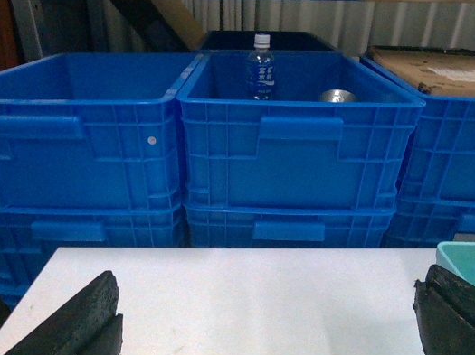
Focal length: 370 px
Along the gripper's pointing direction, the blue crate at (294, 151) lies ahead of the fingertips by 37.7 centimeters.
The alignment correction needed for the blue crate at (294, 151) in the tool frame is 6.8 centimeters to the right and 11.9 centimeters down.
